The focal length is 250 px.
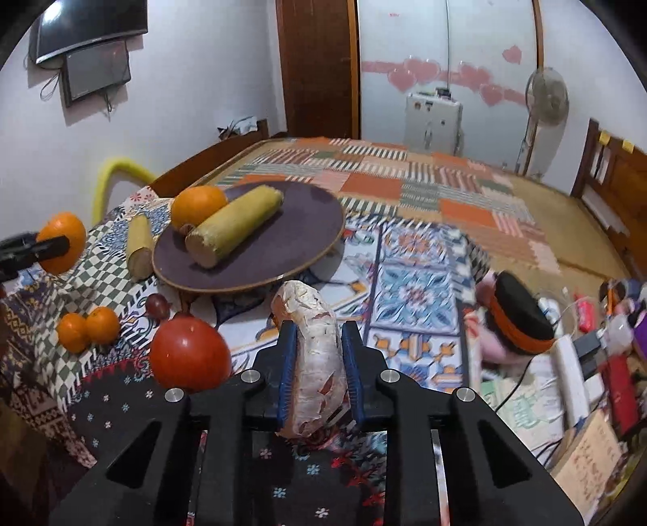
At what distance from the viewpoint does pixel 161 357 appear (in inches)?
4.14

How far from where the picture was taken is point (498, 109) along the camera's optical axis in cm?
124.7

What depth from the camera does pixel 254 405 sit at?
67 millimetres

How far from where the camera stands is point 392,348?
0.154m

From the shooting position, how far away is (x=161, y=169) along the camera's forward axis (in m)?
1.299

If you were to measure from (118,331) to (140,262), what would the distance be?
0.077 m

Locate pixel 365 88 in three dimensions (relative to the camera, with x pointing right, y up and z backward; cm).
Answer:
(39.3, 143.8, -159.8)

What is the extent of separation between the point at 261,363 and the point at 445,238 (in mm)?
225

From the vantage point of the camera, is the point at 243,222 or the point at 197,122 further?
the point at 197,122

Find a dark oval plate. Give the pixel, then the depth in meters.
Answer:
[291, 235], 0.234 meters

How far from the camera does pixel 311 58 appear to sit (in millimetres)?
1937

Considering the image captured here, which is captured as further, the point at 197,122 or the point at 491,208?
the point at 197,122

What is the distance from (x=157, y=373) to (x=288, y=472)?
87mm

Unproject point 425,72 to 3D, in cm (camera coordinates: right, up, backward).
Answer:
(82.9, 148.6, -132.5)

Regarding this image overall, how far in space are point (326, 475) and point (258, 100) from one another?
2.752m

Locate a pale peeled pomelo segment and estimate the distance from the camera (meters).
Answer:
(318, 364), 0.106 meters

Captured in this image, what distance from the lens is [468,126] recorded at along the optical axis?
1.462 meters

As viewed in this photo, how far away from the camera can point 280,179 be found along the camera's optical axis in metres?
0.837

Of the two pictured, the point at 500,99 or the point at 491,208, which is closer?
the point at 491,208
